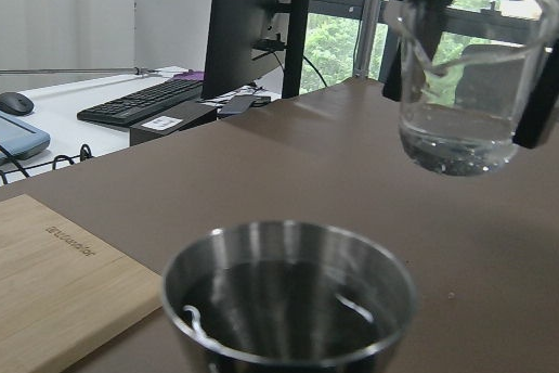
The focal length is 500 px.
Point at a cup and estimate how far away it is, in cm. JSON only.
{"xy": [290, 313], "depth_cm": 11.2}
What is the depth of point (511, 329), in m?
0.447
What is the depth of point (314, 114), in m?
1.022
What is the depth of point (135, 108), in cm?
120.8
